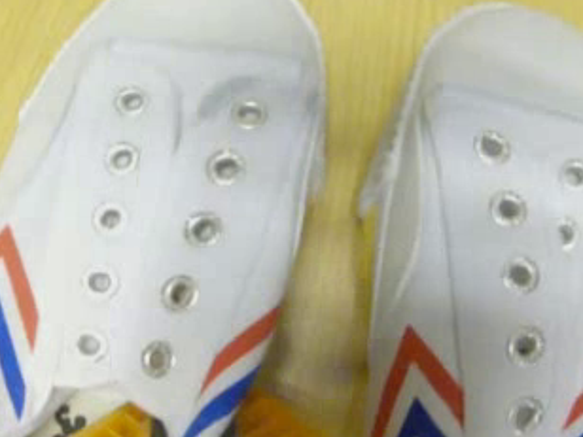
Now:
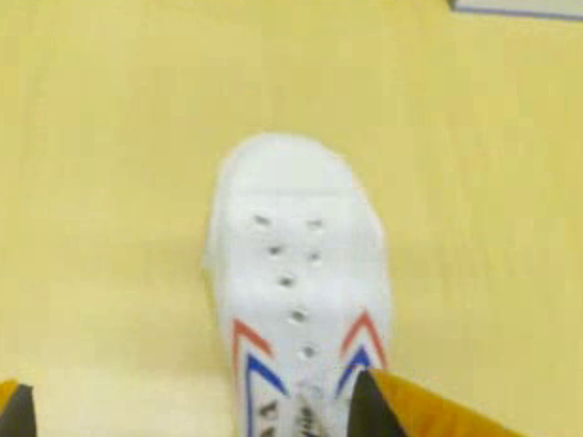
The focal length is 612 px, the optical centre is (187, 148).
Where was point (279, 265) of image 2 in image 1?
[517, 228]
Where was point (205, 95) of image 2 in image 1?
out of view
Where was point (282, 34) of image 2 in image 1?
out of view
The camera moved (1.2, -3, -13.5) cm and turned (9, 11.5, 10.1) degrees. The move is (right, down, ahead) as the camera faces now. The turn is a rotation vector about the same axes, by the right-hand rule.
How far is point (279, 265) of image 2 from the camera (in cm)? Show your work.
Match in image 1: (517, 228)
Lens distortion: too large to triangulate
Depth ≈ 26.6 cm
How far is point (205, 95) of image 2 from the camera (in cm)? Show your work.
Match in image 1: out of view, so can't triangulate
Depth ≈ 38.6 cm
